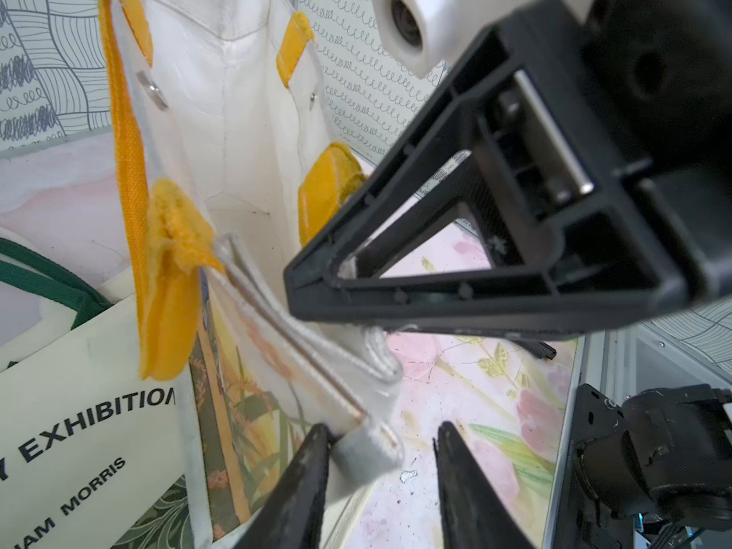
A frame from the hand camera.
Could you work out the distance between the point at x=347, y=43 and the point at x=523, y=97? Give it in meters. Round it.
0.62 meters.
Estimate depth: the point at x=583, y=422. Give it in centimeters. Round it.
36 centimeters.
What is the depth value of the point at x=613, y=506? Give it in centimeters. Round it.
29 centimeters.
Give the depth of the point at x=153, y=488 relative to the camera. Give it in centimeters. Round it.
24 centimeters.
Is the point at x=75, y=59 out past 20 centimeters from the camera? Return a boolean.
True
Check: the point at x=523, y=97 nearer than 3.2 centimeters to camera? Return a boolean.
False
